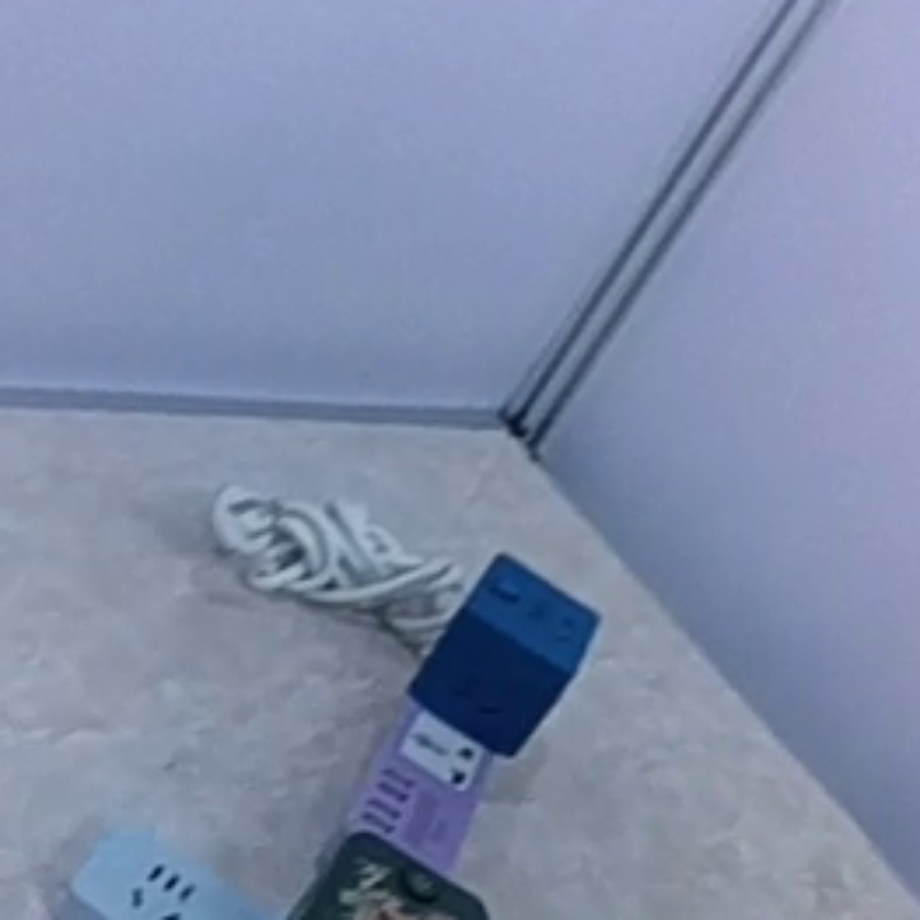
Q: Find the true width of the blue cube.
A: 5.7 cm
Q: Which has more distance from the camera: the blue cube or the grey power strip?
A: The blue cube
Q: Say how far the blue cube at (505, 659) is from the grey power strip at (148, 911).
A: 20.3 cm
